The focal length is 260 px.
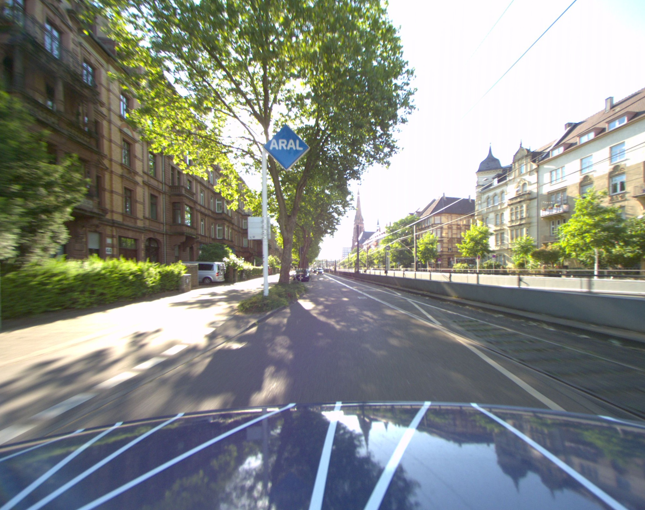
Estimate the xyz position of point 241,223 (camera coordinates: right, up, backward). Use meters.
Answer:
(-15.79, 6.13, -54.05)

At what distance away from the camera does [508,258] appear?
41976mm

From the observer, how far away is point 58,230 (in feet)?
29.7

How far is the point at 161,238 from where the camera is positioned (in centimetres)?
2508

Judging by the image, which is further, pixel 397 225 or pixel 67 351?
pixel 397 225

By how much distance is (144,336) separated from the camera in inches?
262

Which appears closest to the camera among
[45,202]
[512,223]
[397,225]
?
[45,202]

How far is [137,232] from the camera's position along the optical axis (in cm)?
2135

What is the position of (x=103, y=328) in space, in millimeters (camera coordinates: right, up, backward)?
(-5891, -2015, -7443)

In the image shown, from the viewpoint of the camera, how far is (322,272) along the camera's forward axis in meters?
61.9

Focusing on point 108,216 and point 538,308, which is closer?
point 538,308

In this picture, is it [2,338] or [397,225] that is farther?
[397,225]

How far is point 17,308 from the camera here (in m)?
7.18

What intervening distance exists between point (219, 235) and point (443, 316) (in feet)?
124

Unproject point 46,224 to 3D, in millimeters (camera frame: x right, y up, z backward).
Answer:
(-7726, 829, -8036)

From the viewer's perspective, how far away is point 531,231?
3746 cm

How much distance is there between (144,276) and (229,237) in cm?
2955

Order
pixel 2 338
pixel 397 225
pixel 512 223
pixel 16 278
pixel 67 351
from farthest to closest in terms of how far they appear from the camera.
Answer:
pixel 397 225
pixel 512 223
pixel 16 278
pixel 2 338
pixel 67 351

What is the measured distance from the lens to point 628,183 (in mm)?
25686

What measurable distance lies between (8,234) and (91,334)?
9.11ft

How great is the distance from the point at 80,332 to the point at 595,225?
31.0 m

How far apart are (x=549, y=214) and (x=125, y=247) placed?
48.0 metres

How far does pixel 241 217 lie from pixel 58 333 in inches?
1893
